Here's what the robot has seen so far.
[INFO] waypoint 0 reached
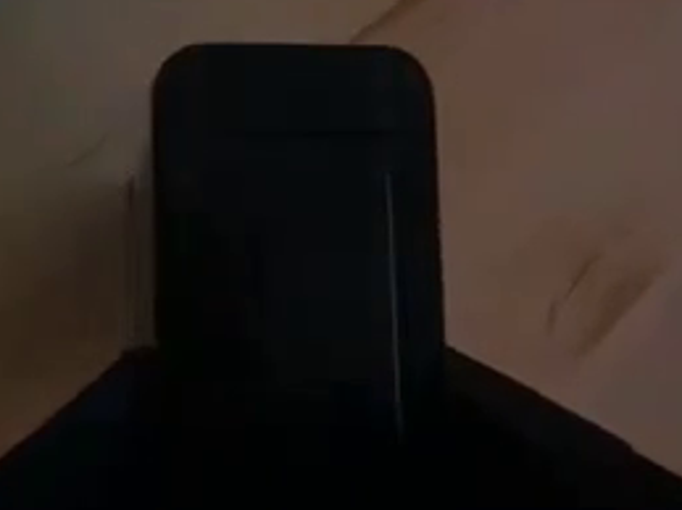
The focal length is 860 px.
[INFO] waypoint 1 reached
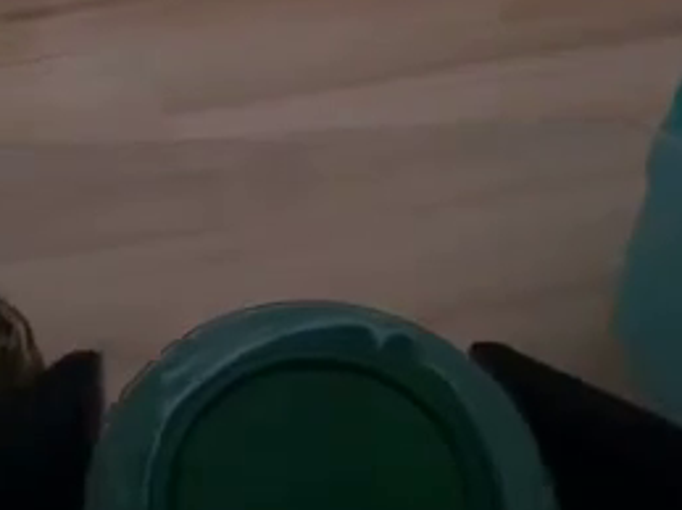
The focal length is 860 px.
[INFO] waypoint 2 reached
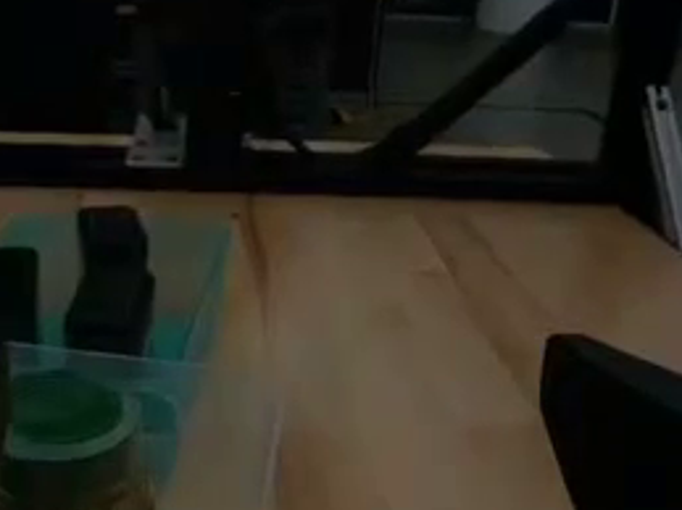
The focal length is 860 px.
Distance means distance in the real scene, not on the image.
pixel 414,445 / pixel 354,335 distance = 11.1 centimeters
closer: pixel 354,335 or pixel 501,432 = pixel 501,432
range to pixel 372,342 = 51.6 centimeters
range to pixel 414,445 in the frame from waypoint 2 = 42.7 centimeters
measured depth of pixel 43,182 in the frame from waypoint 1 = 25.5 centimeters
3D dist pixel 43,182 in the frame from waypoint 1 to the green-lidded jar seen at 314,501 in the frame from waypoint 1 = 20.2 centimeters
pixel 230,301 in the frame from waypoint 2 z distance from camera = 55.1 centimeters
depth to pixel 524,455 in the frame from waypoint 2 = 42.8 centimeters
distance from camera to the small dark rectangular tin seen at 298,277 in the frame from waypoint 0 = 9.0 centimeters
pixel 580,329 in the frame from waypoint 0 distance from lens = 21.8 centimeters
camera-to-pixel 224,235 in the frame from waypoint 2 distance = 49.4 centimeters
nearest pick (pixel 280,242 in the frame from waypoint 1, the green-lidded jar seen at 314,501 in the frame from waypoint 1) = the green-lidded jar seen at 314,501 in the frame from waypoint 1
